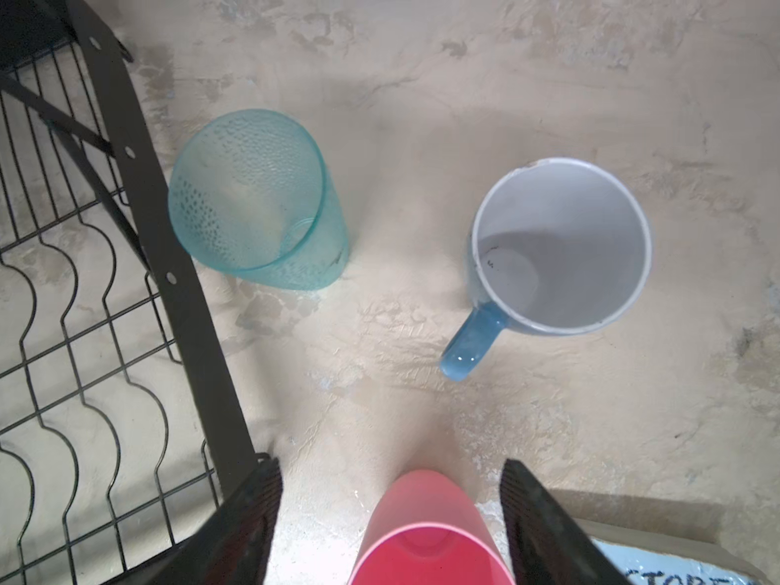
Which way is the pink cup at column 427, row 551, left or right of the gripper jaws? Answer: Right
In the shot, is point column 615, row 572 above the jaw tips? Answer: No
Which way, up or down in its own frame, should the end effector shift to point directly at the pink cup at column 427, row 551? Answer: Down
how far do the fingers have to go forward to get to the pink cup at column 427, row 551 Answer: 7.4 cm
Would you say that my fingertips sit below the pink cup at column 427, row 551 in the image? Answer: No
